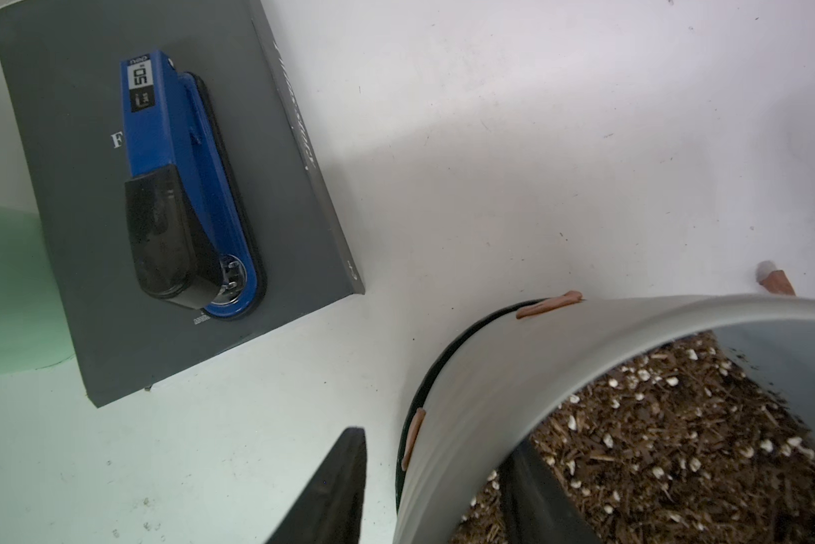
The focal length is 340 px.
1. Am I to the right of the blue stapler at x=187, y=174, meaning I should slide left? (yes/no)
Yes
2. How much do the fingers need to go left or right to get in line with the black book at x=53, y=111? Report lengths in centimeters.
Left 25.6 cm
3. Which way, up or down in the wrist camera picture, should the jaws move so they point straight at the blue stapler at x=187, y=174?
Up
4. What's the depth of the blue stapler at x=187, y=174 in this frame? Report lengths in centimeters.
Approximately 18.0 cm
5. wrist camera: gripper needs up or down to point at the black book at x=53, y=111?
Up
